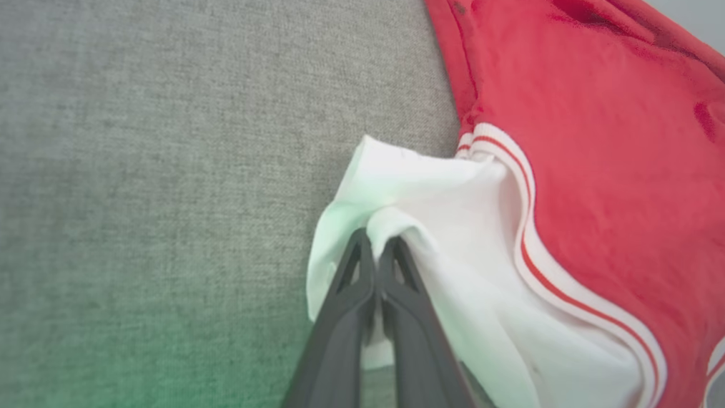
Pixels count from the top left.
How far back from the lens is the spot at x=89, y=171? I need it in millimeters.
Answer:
92
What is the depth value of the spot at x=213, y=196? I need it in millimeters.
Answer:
102
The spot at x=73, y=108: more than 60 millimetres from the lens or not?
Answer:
yes
